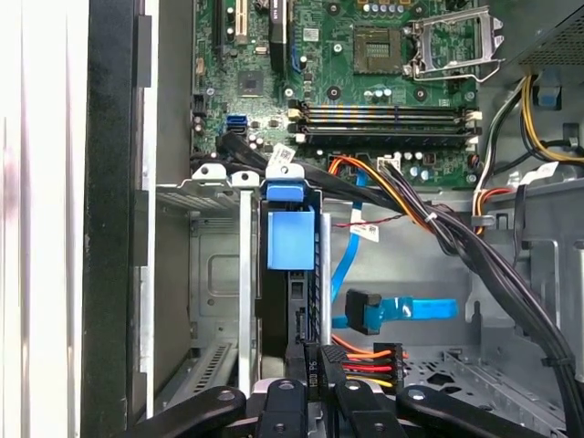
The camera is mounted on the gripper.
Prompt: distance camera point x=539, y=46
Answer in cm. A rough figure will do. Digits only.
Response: 26

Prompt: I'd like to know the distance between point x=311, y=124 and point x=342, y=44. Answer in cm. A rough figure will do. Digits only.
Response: 8

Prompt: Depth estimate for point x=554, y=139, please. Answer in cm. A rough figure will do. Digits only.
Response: 32

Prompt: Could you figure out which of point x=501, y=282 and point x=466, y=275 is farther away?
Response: point x=466, y=275

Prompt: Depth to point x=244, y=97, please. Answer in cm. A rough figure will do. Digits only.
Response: 31

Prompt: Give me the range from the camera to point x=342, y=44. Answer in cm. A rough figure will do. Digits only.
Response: 31

